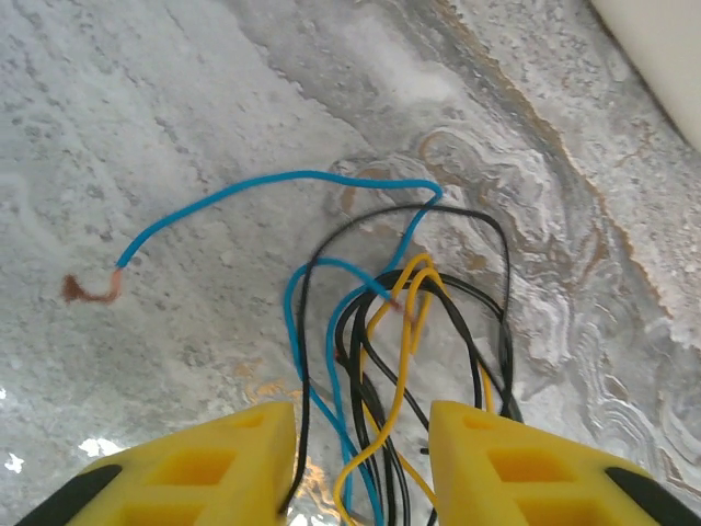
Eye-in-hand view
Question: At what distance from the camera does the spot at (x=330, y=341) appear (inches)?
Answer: 4.7 in or so.

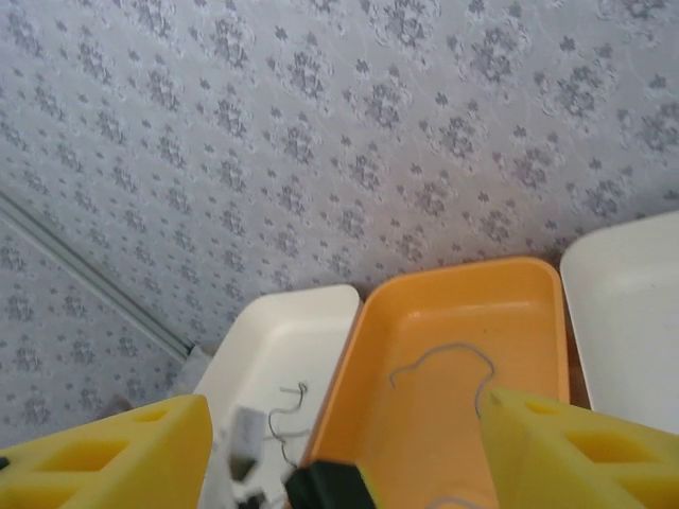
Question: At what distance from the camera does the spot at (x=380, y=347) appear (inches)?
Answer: 22.0 in or so.

